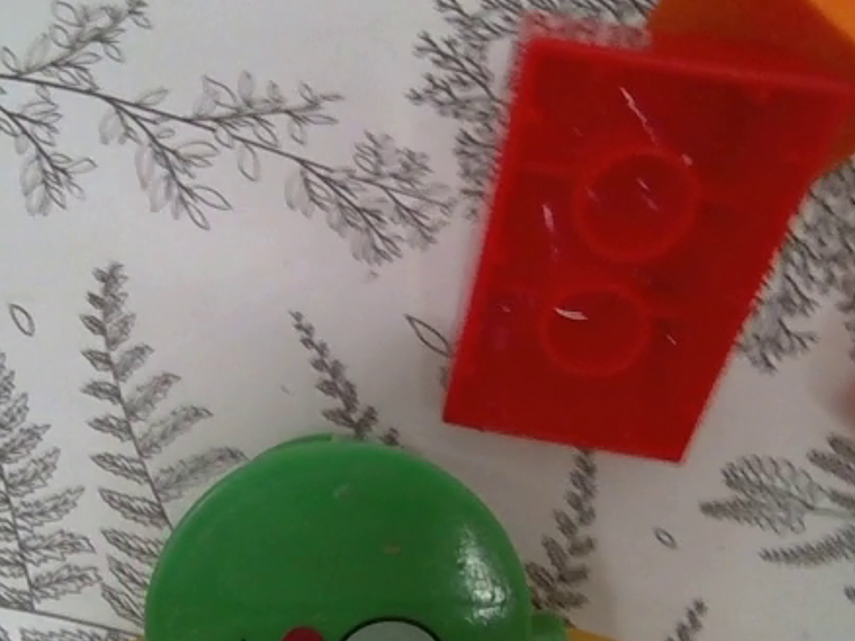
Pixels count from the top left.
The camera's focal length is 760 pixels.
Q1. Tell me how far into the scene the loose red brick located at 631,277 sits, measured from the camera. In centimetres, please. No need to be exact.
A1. Roughly 9 centimetres from the viewpoint.

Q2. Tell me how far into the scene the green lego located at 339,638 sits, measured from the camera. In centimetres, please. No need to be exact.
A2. Roughly 7 centimetres from the viewpoint.

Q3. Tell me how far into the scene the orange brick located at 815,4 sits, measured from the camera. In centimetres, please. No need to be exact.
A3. Roughly 8 centimetres from the viewpoint.

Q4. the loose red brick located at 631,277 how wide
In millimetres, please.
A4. The loose red brick located at 631,277: about 31 millimetres.

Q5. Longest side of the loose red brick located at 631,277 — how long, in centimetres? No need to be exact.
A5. Around 5 centimetres long.

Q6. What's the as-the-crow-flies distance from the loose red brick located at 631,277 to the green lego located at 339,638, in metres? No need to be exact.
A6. I get 0.05 metres.

